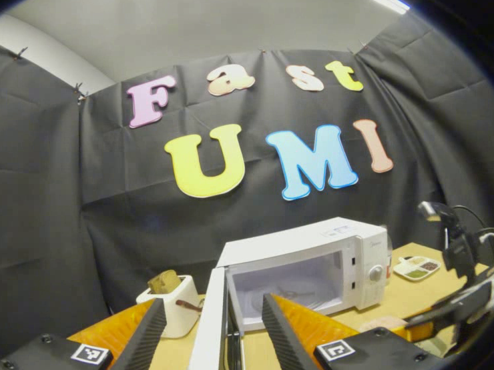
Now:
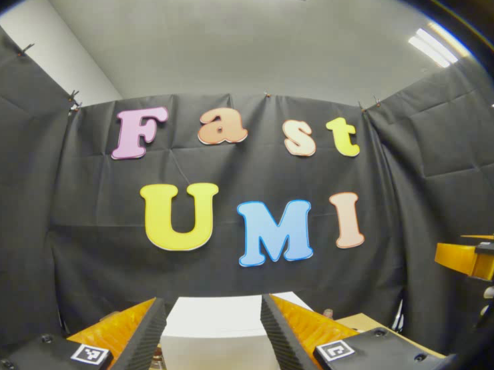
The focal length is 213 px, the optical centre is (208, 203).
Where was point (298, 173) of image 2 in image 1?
[315, 104]
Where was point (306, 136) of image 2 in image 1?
[310, 76]
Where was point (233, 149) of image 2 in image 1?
[245, 94]
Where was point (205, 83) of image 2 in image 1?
[199, 56]
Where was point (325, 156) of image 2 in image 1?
[334, 91]
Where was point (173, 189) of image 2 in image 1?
[196, 138]
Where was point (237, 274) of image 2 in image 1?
[284, 209]
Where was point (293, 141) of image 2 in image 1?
[300, 80]
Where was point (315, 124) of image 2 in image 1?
[315, 67]
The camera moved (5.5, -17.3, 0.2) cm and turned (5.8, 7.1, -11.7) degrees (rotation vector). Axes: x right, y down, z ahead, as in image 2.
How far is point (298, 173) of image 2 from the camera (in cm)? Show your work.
Match in image 1: (315, 104)
Lens distortion: too large to triangulate
Estimated depth ≈ 99.4 cm
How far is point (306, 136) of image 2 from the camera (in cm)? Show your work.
Match in image 1: (310, 76)
Lens distortion: too large to triangulate
Estimated depth ≈ 105.3 cm
